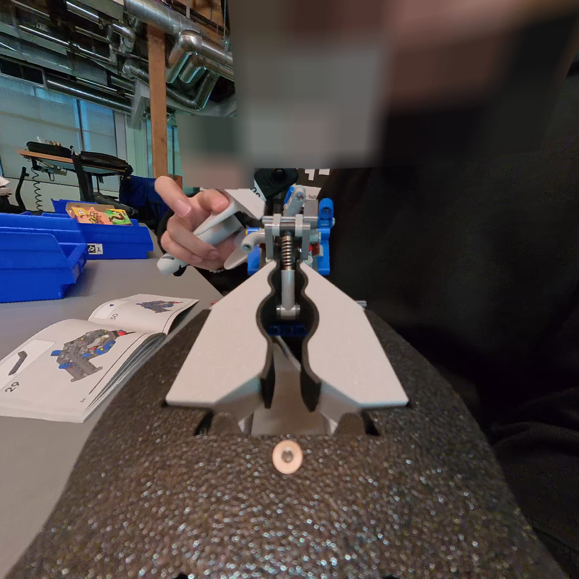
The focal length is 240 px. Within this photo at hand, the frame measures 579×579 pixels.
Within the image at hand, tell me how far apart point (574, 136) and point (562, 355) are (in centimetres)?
17.6

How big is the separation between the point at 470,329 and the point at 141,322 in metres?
0.384

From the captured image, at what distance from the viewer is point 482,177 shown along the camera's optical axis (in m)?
0.235

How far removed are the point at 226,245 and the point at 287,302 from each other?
16.5cm

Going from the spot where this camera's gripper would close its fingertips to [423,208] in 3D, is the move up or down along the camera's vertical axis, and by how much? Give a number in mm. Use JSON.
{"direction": "up", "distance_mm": 77}

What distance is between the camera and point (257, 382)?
69mm

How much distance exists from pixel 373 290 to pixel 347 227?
104mm

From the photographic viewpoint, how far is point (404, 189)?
11.46 inches

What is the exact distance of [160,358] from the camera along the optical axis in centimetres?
7.6

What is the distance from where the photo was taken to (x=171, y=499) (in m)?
0.044

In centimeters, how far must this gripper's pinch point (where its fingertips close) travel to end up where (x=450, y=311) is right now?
18.8

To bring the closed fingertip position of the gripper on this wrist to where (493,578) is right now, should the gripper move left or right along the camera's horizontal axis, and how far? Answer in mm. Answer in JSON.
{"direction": "right", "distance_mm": 31}

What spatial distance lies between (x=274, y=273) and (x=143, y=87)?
5.927m

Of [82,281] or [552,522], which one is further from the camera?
[82,281]

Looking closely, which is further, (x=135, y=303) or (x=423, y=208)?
(x=135, y=303)

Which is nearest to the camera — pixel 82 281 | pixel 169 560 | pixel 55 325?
pixel 169 560

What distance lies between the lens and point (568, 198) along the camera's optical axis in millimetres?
195

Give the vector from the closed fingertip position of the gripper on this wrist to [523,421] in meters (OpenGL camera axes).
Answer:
(0.196, -0.125, -0.052)

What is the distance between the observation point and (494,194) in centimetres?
22.8

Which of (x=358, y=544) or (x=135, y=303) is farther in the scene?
(x=135, y=303)

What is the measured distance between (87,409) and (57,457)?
0.129 feet

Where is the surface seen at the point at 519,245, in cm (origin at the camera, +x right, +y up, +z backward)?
(20.2, 3.8, -21.3)

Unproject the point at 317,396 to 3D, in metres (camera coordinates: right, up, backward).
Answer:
(0.008, -0.032, -0.072)

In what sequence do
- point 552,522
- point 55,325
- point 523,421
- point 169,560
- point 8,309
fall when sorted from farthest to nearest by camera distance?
point 8,309 > point 55,325 > point 523,421 > point 552,522 > point 169,560

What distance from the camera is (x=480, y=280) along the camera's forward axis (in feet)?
0.753

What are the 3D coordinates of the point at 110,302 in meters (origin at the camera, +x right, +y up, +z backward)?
(-0.256, -0.018, -0.349)

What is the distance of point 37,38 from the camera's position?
352.9 centimetres
